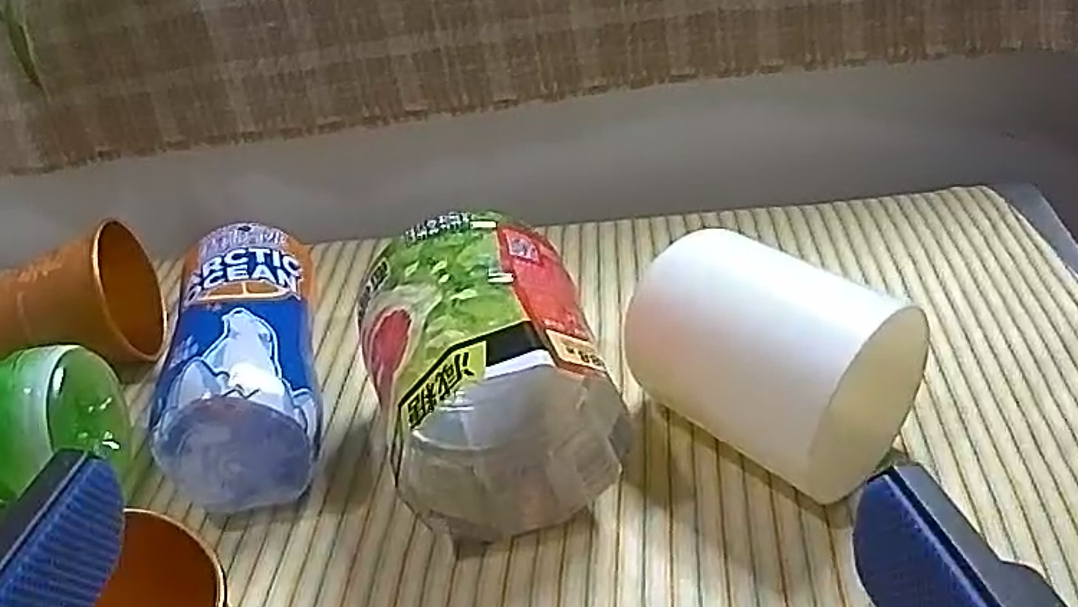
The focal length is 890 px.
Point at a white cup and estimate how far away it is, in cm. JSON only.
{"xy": [798, 364], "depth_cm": 26.3}
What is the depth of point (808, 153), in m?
0.483
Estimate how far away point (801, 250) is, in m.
0.428
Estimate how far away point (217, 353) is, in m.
0.308
